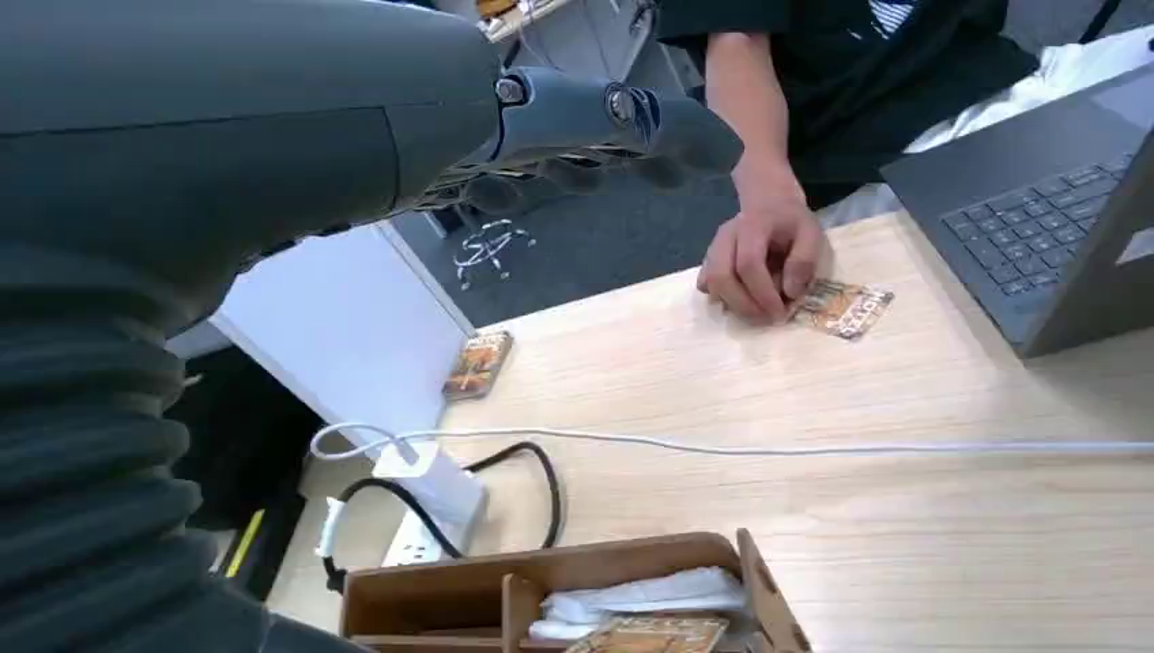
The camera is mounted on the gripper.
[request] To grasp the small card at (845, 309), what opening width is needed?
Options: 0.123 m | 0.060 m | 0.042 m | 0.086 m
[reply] 0.060 m
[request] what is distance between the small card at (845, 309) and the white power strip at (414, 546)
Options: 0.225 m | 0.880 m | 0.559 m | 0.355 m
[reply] 0.355 m
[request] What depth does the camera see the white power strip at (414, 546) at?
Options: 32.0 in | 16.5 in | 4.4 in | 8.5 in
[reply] 16.5 in
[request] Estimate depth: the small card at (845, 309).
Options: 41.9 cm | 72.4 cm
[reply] 41.9 cm
